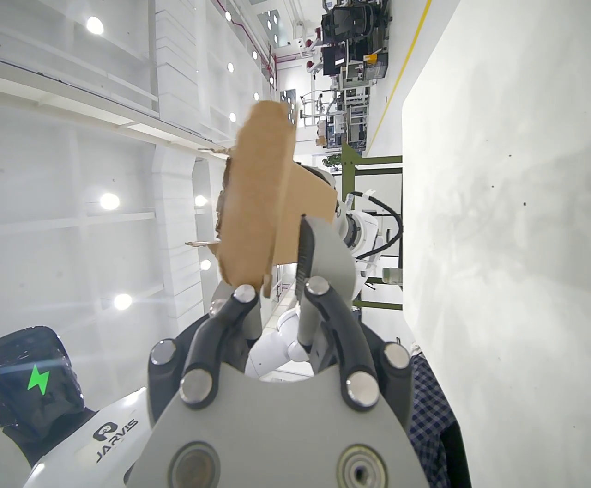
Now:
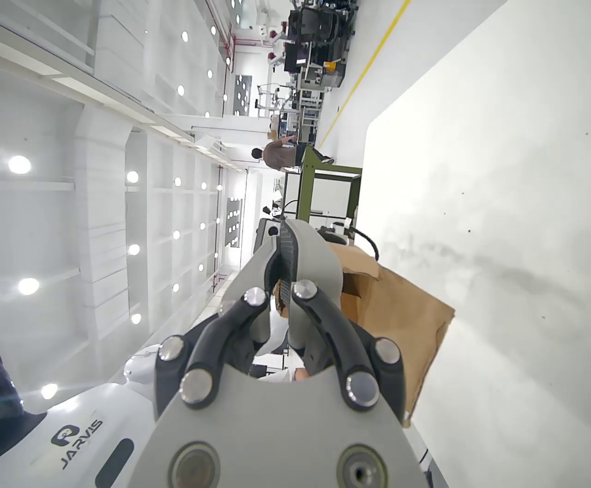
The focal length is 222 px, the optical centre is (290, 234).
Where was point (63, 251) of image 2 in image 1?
[149, 269]
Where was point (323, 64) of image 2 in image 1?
[363, 59]
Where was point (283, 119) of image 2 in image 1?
[330, 123]
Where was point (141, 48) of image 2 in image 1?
[195, 87]
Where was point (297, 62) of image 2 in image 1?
[336, 63]
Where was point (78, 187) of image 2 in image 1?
[157, 215]
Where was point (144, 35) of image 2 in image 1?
[196, 75]
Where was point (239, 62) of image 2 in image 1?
[282, 79]
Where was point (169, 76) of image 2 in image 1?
[221, 107]
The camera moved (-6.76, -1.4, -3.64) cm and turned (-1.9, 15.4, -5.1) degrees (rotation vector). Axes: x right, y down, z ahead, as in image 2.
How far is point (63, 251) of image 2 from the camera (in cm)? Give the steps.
Match in image 1: (149, 269)
Lens distortion: too large to triangulate
Depth ~ 338.3 cm
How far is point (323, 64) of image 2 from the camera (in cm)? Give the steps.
Match in image 1: (363, 59)
Lens distortion: too large to triangulate
Depth ~ 304.1 cm
